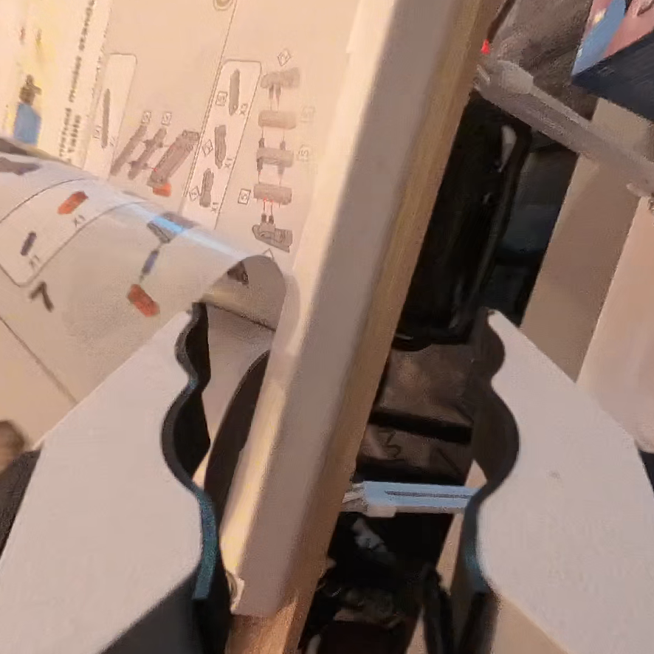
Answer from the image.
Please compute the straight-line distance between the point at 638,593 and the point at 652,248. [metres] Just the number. 0.268
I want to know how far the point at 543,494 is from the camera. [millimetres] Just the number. 80
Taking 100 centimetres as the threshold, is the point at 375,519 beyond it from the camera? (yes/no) Yes
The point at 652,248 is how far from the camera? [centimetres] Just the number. 29.3
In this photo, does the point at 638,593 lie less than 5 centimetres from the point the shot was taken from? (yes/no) No
